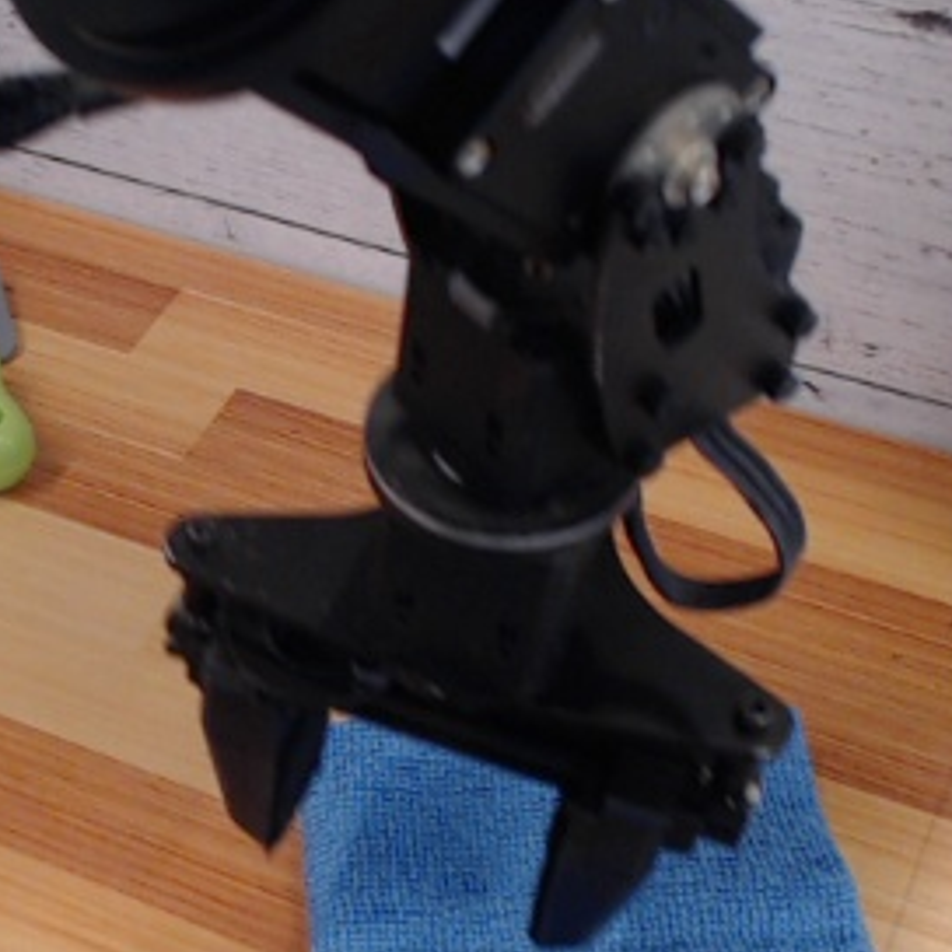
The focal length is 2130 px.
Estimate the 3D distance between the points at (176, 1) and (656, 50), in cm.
6.9
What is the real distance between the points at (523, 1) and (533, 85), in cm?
0.9
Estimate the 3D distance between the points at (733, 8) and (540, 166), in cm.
2.8
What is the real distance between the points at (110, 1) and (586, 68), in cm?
6.2
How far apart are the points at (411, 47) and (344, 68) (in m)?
0.009
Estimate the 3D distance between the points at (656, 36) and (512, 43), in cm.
1.8
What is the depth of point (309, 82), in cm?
21.1
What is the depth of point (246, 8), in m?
0.185
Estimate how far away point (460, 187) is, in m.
0.226
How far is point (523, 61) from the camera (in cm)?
21.8
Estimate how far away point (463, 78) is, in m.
0.222
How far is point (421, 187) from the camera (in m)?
0.222
